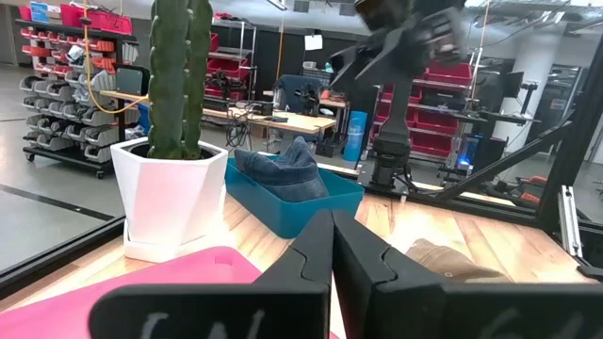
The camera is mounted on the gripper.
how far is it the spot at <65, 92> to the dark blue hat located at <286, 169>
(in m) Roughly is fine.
3.1m
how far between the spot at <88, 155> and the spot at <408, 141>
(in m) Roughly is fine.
3.2m
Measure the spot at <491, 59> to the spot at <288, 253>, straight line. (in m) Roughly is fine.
5.1m
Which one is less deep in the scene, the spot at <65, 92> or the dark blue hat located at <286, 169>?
the dark blue hat located at <286, 169>
